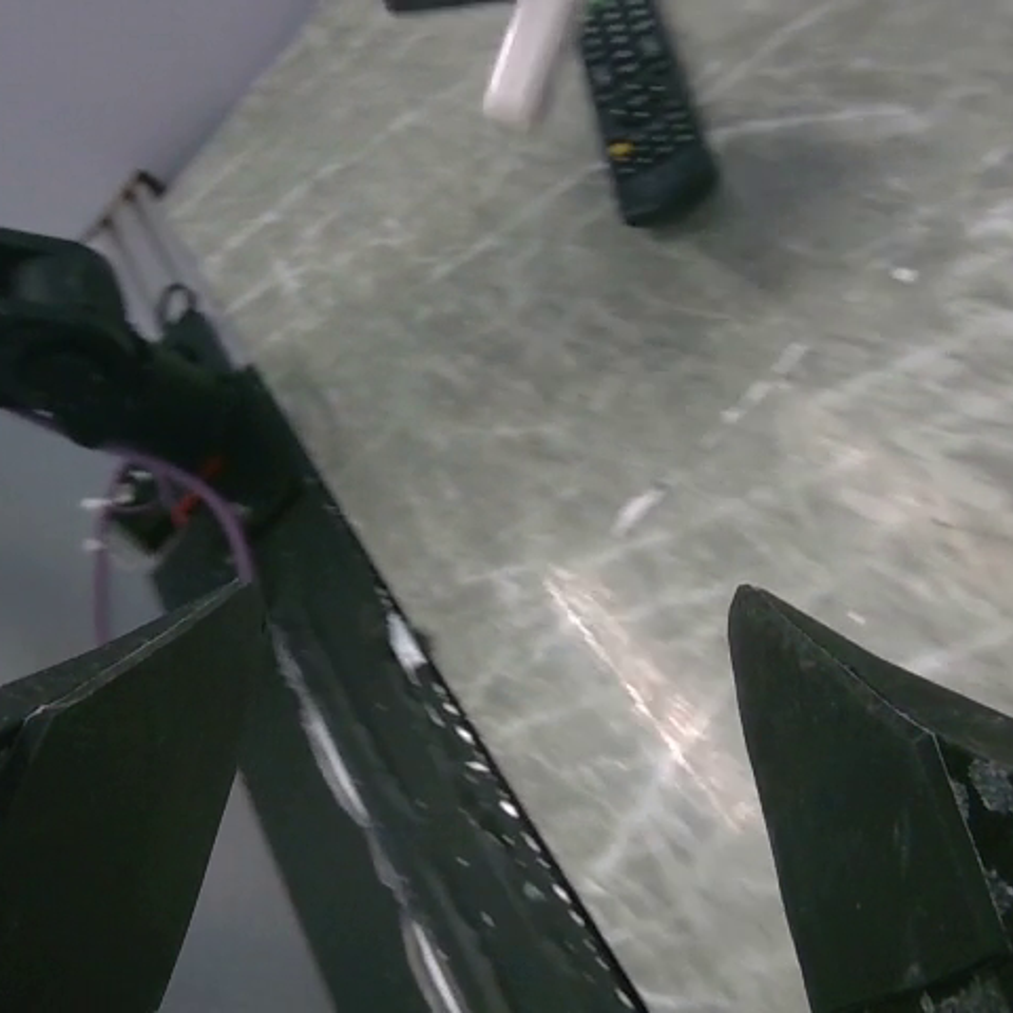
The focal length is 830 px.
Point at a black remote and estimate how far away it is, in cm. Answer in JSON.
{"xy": [657, 148], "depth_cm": 37.4}
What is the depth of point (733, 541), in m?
0.325
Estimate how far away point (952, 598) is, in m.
0.279
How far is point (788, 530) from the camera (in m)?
0.315
